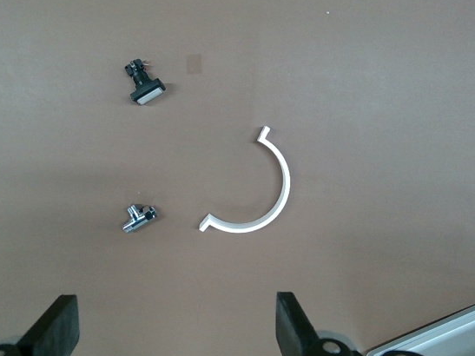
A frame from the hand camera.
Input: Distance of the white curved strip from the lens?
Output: around 54.1 cm
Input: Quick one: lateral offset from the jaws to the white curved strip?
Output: 2.8 cm to the right
